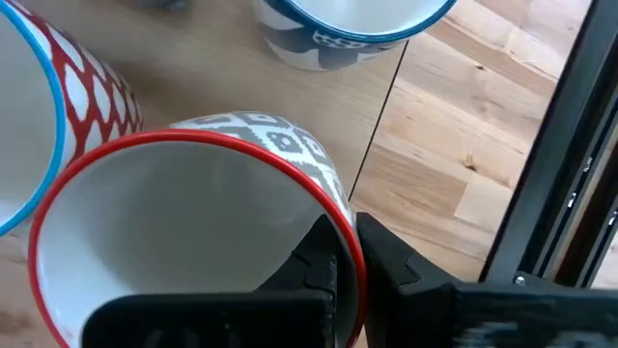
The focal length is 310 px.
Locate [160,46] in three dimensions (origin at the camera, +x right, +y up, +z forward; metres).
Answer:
(-0.113, 0.094, 0.228)

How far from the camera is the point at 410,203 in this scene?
11.16 inches

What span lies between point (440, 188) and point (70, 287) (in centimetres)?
27.2

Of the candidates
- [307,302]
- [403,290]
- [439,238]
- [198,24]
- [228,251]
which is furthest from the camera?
[439,238]

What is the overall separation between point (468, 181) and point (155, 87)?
278 millimetres

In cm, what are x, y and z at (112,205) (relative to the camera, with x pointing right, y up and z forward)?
(-6.9, -1.0, 10.6)

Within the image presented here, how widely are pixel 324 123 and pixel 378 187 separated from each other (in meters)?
0.073

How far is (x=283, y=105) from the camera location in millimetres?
250

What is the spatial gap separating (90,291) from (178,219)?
0.125 ft

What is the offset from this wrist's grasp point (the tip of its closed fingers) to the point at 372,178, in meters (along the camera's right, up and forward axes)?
(0.039, 0.016, 0.164)

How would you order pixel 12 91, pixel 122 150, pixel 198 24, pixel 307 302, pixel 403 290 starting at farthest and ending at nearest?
1. pixel 198 24
2. pixel 12 91
3. pixel 122 150
4. pixel 403 290
5. pixel 307 302

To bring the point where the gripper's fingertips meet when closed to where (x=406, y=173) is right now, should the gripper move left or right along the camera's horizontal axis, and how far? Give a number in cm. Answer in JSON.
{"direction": "right", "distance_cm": 7.0}

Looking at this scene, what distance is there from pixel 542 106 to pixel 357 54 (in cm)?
26.4

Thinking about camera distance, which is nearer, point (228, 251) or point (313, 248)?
point (313, 248)

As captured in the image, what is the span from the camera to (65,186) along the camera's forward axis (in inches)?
3.24

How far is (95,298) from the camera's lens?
100 mm

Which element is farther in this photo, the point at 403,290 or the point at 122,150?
the point at 122,150

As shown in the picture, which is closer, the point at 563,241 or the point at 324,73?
the point at 324,73

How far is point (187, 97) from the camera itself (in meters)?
0.236

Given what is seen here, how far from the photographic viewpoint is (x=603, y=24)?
0.973ft

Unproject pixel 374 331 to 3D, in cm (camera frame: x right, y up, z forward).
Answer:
(1.4, -3.7, 7.4)

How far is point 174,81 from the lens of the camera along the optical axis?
232 millimetres

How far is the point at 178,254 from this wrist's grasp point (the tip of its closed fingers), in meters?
0.071

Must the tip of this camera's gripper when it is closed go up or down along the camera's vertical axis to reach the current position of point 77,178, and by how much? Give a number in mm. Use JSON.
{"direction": "up", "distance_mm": 18}

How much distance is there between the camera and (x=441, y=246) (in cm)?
29.5

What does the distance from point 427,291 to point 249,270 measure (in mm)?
100

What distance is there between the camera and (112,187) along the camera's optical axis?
0.101 m
